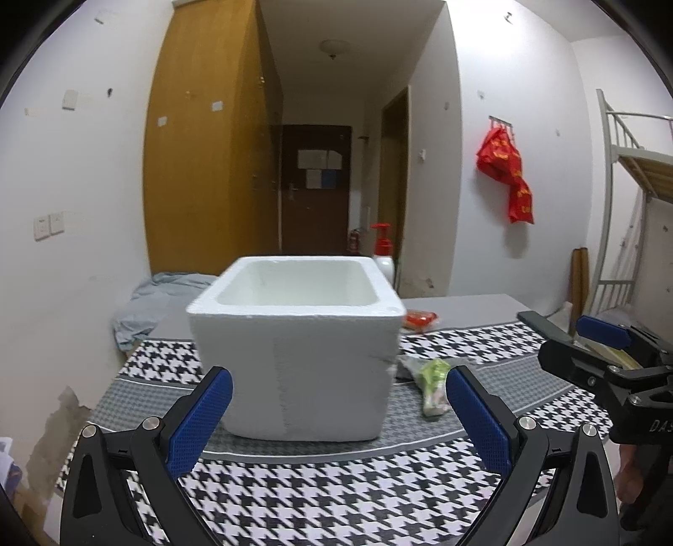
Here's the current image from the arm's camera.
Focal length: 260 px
- 3D dist the surface at (145, 304) to the surface at (287, 115): 342 cm
- camera-to-surface at (466, 243) distance: 138 cm
- the surface at (334, 143) camera range: 339 cm
- which nearer the surface at (411, 212) vs the surface at (297, 270): The surface at (297, 270)
- closer to viewer the surface at (145, 304) vs the surface at (376, 182): The surface at (145, 304)
- the surface at (287, 115) distance to camera: 314 cm
